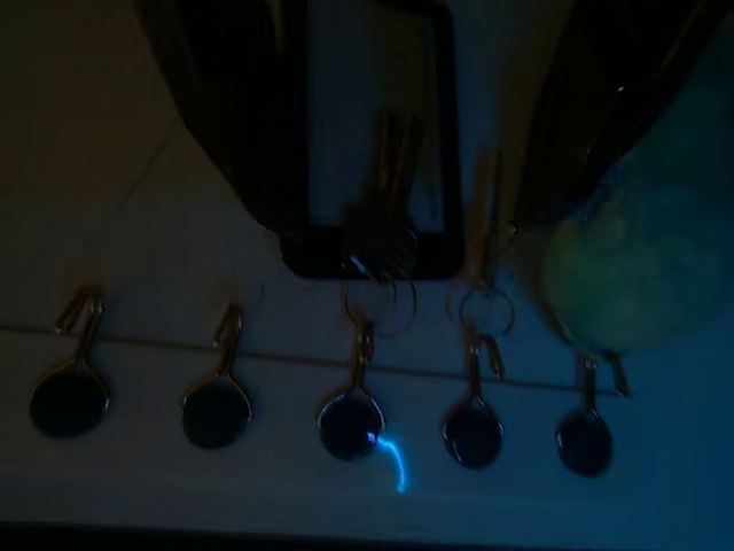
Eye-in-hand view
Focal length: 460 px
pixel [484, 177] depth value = 16.2 centimetres
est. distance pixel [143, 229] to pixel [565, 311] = 13.2 centimetres
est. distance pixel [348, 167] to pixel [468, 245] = 4.9 centimetres
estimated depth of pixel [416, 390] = 14.7 centimetres
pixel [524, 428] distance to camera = 15.1 centimetres
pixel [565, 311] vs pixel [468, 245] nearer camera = pixel [565, 311]
